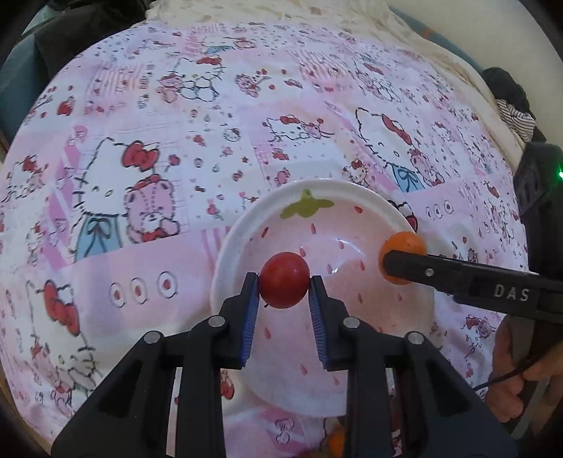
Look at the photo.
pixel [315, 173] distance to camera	7.8 inches
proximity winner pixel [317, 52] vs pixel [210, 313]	Pixel [210, 313]
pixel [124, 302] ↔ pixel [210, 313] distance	2.6 inches
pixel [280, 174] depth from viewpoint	7.4 inches
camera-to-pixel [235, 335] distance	2.8 inches
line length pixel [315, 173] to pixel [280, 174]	1.4 inches
